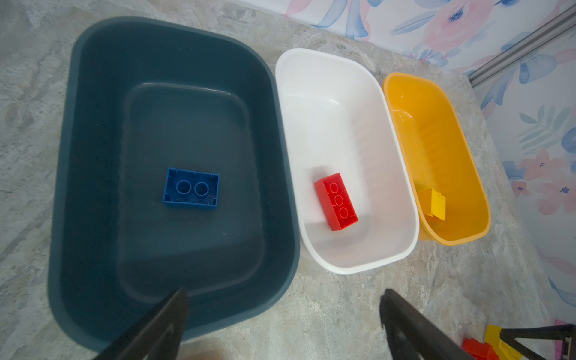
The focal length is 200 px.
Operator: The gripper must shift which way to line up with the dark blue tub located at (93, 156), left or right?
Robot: Left, judging by the image.
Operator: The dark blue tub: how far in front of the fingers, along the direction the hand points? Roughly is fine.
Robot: About 9 cm, forward only.
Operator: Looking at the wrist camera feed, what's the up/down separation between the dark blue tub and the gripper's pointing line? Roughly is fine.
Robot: It's 3 cm up.
